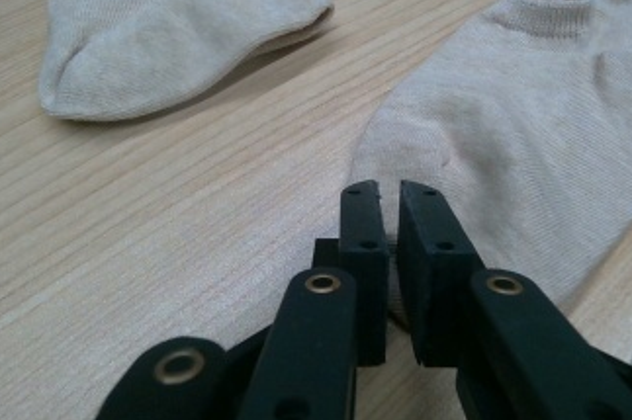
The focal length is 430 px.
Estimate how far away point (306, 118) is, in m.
0.138
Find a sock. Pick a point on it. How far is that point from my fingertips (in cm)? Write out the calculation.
Where the fingertips would meet: at (385, 217), depth ≈ 11.2 cm
Sock: at (161, 22), depth ≈ 14.1 cm
Forward = object depth − fingertip depth = 14.1 − 11.2 = 2.9 cm
Right of the fingertips ≈ -7.2 cm
Down from the fingertips ≈ -6.4 cm
Distance = √(forward² + right² + down²) = √(2.9² + (-7.2)² + (-6.4)²) = 10.1 cm
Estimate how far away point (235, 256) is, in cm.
11.3
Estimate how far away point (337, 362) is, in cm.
5.0
